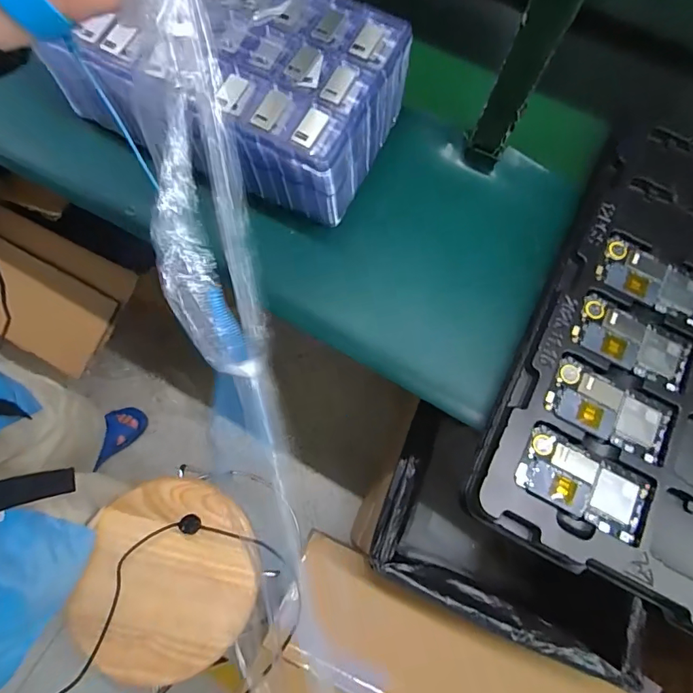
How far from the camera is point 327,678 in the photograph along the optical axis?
0.68 metres

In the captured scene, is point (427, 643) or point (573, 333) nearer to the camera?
point (573, 333)

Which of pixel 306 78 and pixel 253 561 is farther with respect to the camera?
pixel 253 561

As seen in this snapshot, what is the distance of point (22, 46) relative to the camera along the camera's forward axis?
0.825ft

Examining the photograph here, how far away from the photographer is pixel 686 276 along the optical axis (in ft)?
1.73

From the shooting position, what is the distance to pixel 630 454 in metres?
0.47

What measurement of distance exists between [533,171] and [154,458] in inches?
42.79

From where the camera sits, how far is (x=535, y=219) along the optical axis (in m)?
0.58

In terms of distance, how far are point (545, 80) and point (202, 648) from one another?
3.157ft

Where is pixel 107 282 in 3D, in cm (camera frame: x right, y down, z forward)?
(-54.3, -14.6, 104.5)

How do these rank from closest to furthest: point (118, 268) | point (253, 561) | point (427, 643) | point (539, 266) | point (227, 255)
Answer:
1. point (227, 255)
2. point (539, 266)
3. point (253, 561)
4. point (427, 643)
5. point (118, 268)

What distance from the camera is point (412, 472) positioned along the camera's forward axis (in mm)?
688

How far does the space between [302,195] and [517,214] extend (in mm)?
280

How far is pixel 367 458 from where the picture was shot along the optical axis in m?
1.31

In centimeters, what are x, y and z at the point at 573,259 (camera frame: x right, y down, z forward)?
(26.3, -10.1, 53.1)

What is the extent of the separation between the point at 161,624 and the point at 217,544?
130 mm

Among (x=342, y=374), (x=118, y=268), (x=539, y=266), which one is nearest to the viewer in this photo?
(x=539, y=266)

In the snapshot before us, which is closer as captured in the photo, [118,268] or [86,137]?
[86,137]

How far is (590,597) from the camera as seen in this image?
2.581ft

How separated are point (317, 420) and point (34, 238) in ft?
2.80

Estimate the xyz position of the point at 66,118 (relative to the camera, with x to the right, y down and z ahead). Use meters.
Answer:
(-0.371, -0.302, 0.608)

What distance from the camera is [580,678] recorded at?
0.77 meters

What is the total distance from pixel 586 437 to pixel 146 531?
0.63m
